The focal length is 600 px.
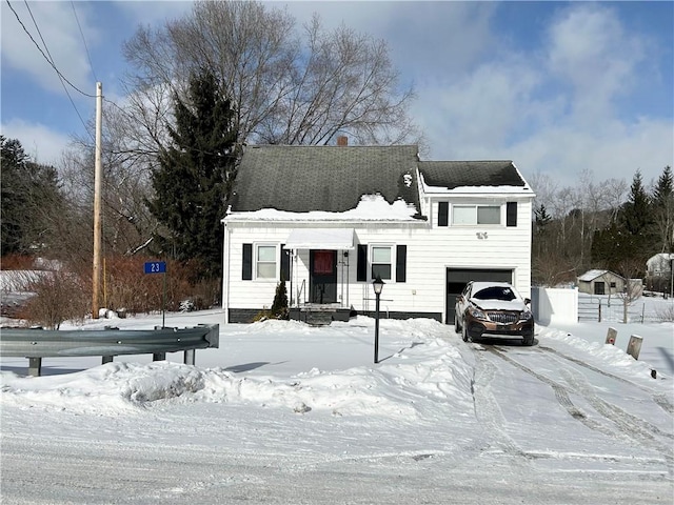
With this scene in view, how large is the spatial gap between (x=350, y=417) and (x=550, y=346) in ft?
33.8

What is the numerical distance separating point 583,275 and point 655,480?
2360 inches

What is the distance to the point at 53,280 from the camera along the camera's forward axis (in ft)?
74.5

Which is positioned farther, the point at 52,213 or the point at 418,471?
the point at 52,213

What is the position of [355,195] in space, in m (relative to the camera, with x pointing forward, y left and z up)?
(22.67, -0.69, 2.16)

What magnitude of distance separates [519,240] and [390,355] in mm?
10275

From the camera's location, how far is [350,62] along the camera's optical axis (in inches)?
1502

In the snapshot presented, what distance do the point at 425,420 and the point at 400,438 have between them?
88cm

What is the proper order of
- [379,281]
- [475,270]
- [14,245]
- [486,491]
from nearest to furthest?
[486,491], [379,281], [475,270], [14,245]

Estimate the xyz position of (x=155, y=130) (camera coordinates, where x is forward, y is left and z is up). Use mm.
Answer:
(35406, 10674, 7147)

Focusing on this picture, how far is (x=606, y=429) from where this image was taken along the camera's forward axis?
23.3ft

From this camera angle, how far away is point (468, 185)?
2152 cm

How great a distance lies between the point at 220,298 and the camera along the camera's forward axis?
28078mm

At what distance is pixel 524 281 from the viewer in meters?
20.9

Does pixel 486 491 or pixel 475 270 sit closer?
pixel 486 491

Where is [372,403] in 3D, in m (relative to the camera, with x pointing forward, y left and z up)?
(7.35, -0.43, -1.84)

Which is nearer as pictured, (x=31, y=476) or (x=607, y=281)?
(x=31, y=476)

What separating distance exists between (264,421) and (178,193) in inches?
931

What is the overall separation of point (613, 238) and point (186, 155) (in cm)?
4683

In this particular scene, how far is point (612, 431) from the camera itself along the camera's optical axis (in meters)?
7.00

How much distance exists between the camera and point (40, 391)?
22.5 ft

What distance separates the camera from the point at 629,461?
18.9 feet

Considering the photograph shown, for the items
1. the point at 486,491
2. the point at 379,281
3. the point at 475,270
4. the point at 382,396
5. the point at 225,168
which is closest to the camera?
the point at 486,491
